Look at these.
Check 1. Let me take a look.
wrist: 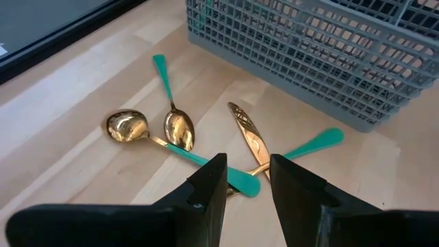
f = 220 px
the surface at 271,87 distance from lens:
328 millimeters.
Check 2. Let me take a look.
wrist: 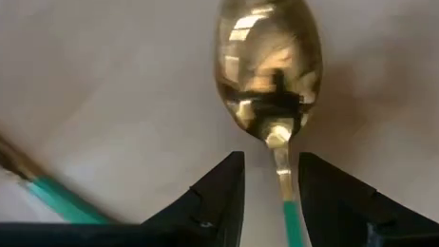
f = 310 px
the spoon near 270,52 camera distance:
96 millimeters.
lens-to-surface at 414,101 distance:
102 millimeters.
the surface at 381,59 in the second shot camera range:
101 millimeters.
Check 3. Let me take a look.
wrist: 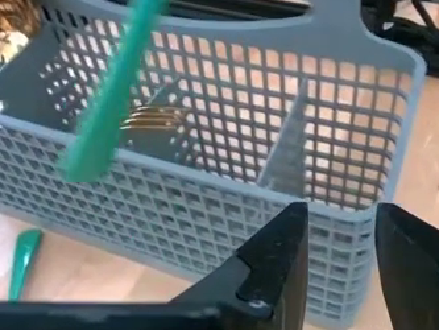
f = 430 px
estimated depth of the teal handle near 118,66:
173 millimeters.
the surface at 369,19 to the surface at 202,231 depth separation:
174 millimeters.
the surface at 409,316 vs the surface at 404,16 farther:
The surface at 404,16.
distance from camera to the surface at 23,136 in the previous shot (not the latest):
139 millimeters.
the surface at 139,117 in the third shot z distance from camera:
274 millimeters.
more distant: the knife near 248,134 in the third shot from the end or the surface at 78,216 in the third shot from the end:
The knife near 248,134 in the third shot from the end.
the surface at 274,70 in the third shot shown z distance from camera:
261 millimeters.
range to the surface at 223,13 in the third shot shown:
544 millimeters.
